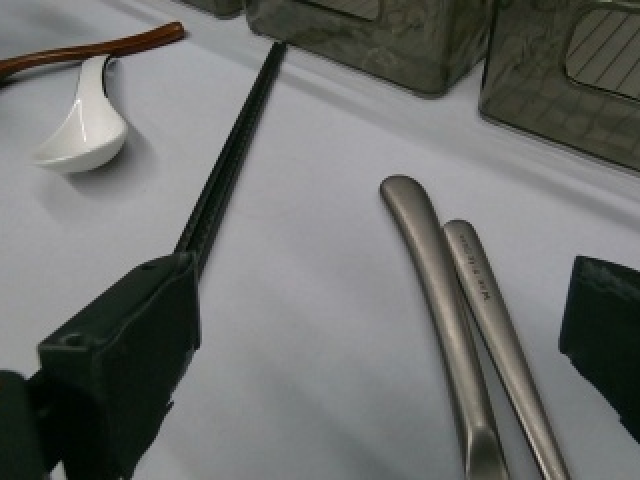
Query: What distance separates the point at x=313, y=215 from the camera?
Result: Roughly 182 millimeters from the viewpoint.
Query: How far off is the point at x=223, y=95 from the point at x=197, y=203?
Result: It's about 87 millimeters.
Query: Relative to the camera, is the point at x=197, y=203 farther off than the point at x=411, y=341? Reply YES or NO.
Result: YES
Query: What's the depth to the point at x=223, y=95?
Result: About 247 millimeters from the camera.
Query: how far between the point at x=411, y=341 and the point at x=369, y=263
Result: roughly 34 millimeters
